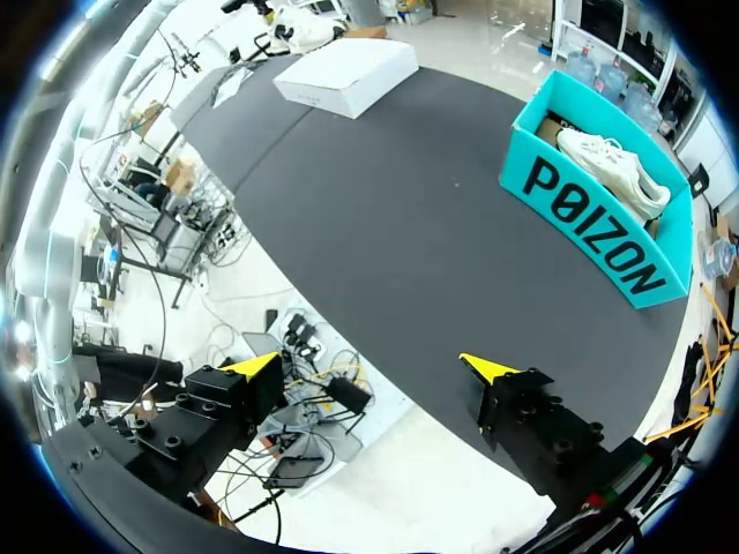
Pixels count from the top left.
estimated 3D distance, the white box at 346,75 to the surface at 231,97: 917 millimeters
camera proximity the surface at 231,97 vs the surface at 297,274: the surface at 297,274
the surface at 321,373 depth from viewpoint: 1077 millimeters
